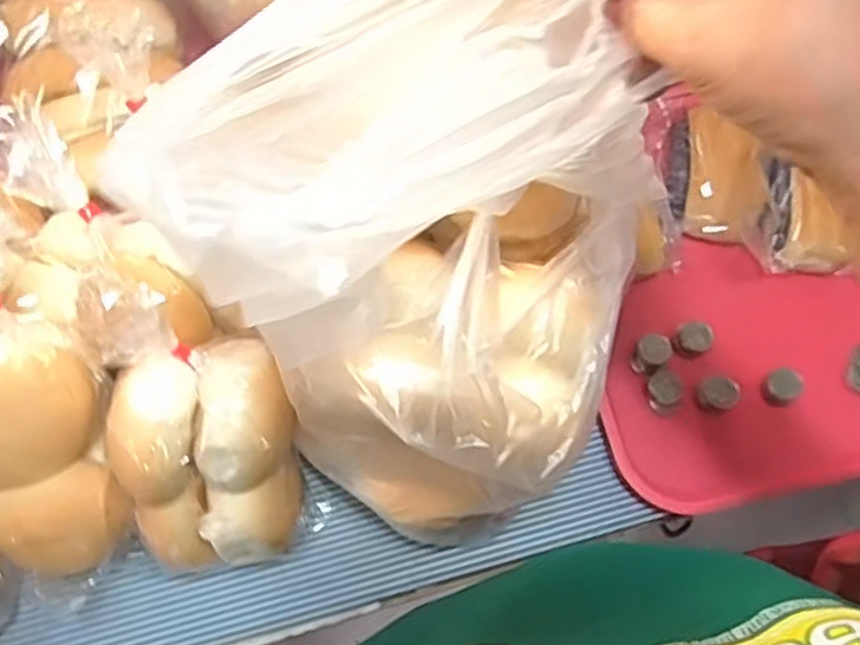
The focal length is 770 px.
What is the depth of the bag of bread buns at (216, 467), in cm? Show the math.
Edge pixels: (216, 338), (214, 565)
True size ≈ 13.6 cm
Apparent size = √((216 − 214)² + (565 − 338)²) = 227 px
Distance from the camera = focal length × true size ÷ apparent size = 770 × 13.6 ÷ 227 = 46.1 cm
